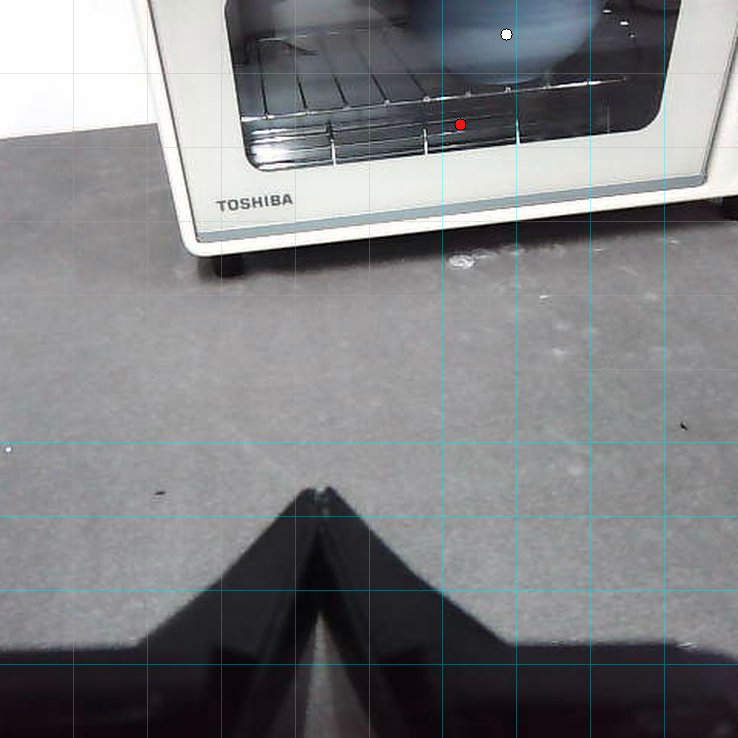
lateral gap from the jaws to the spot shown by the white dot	95 millimeters to the right
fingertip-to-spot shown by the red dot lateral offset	76 millimeters to the right
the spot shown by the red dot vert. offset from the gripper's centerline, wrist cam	63 millimeters up
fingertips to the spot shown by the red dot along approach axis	296 millimeters
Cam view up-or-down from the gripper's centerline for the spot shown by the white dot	up
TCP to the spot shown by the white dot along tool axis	291 millimeters
